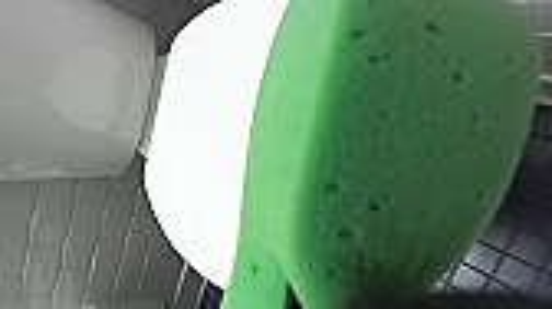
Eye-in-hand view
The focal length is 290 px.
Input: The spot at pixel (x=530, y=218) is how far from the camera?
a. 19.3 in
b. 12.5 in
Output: a.
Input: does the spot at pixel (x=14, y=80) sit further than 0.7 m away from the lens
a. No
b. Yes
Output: a.
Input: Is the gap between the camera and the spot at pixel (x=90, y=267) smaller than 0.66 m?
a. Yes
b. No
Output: b.
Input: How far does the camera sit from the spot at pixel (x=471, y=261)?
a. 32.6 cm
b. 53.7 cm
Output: b.
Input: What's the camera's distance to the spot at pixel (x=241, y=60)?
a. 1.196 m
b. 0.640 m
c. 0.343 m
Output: c.
